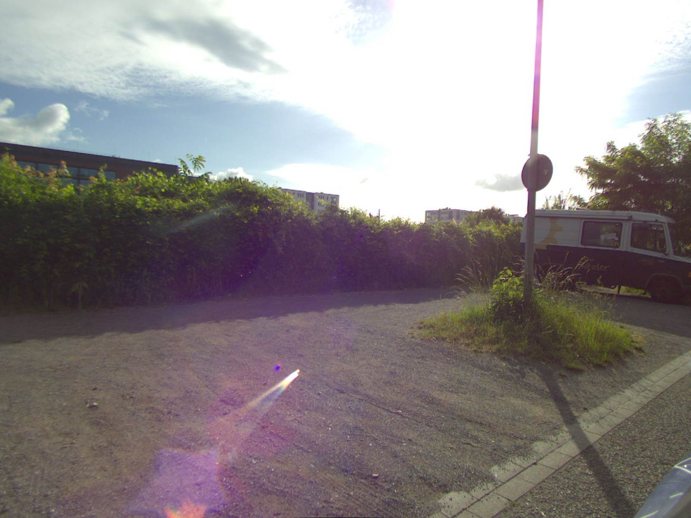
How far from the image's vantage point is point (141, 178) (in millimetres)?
10607

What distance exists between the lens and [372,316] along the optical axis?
7.59 metres

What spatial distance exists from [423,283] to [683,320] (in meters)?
6.20

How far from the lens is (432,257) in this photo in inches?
547

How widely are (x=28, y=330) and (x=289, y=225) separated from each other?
560cm

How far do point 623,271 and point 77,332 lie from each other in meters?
14.3

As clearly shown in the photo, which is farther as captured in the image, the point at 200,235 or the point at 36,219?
the point at 200,235

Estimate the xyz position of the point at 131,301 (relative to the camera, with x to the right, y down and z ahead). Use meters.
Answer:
(-3.81, 0.73, 7.61)

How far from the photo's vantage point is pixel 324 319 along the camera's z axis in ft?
23.7

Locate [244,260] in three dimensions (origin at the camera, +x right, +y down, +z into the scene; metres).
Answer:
(-2.25, 0.03, 9.53)

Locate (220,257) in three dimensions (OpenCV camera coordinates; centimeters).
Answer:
(-261, -2, 892)

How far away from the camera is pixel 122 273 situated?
7.78 m

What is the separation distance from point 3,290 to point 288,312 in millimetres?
4513

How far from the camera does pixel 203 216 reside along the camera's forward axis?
8.93 metres

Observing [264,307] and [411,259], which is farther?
[411,259]

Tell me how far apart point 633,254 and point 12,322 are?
15175 mm

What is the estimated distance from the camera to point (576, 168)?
1669cm

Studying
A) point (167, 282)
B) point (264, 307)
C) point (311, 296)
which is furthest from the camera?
point (311, 296)

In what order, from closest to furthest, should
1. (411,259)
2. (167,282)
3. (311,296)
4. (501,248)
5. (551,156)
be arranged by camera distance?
(551,156) → (167,282) → (311,296) → (411,259) → (501,248)

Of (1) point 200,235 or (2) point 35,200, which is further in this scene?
(1) point 200,235

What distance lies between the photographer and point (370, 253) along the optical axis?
1202 centimetres

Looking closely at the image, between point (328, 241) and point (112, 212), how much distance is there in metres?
5.14

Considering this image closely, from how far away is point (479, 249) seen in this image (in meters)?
16.0
